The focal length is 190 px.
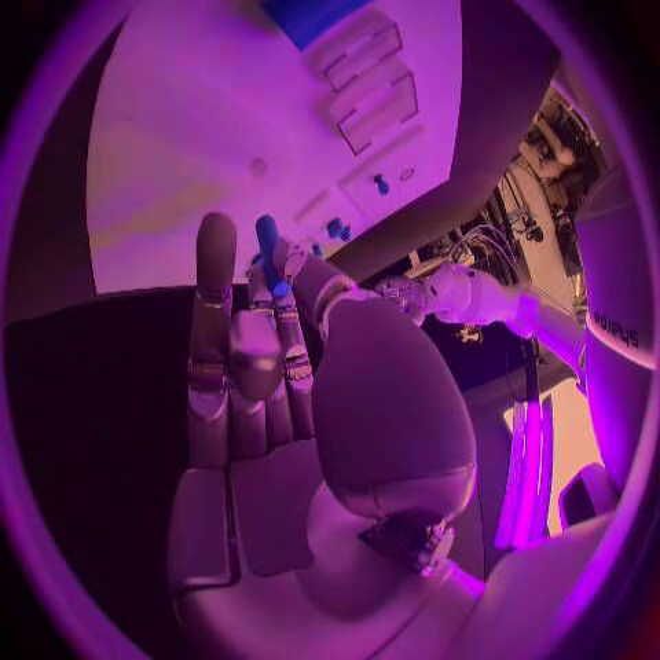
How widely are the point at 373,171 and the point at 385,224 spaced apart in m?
0.180

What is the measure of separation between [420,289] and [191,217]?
0.404m

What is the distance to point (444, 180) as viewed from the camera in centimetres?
25.1

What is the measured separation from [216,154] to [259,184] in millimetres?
52

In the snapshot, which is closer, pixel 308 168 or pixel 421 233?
pixel 308 168

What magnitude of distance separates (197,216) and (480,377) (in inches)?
118.03

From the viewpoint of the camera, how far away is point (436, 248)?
56.63 inches

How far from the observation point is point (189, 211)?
127 millimetres

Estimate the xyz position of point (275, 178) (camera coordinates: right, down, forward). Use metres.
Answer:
(-0.047, -0.114, 0.149)

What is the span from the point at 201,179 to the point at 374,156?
17.0 centimetres

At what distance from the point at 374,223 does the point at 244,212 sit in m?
0.247

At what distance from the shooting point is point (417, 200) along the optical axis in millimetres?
292

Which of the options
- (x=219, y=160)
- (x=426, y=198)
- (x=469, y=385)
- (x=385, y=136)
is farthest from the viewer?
(x=469, y=385)

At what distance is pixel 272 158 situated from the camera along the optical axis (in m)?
0.129

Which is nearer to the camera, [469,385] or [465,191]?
[465,191]

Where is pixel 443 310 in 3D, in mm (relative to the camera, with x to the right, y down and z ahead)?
(267, -36, 373)

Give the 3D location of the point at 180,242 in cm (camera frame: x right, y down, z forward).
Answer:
(-15.3, -7.3, 15.2)

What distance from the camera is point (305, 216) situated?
226 mm

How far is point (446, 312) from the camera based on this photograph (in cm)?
37.8

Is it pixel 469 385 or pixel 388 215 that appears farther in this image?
pixel 469 385

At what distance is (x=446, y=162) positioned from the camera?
202 mm

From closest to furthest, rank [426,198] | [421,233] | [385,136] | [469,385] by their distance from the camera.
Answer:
1. [385,136]
2. [426,198]
3. [421,233]
4. [469,385]

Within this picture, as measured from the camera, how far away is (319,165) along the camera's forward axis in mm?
157
